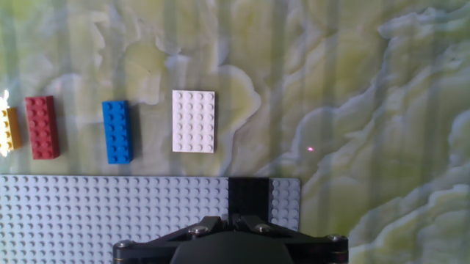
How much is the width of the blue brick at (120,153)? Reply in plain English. From the image, the width of the blue brick at (120,153) is estimated at 18 mm.
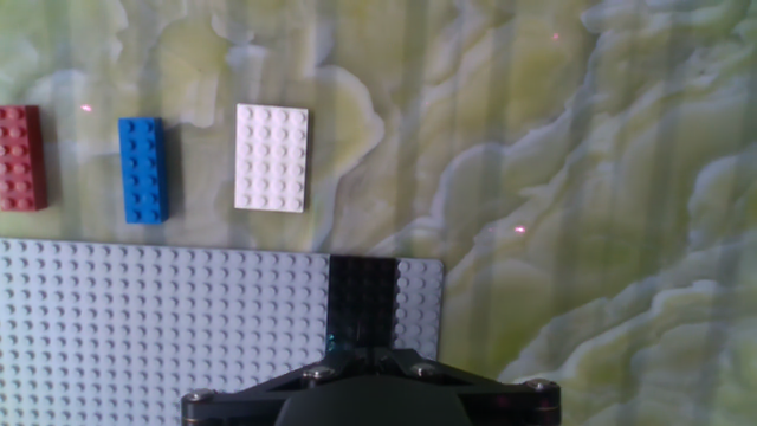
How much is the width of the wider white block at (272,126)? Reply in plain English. From the image, the width of the wider white block at (272,126) is estimated at 32 mm.
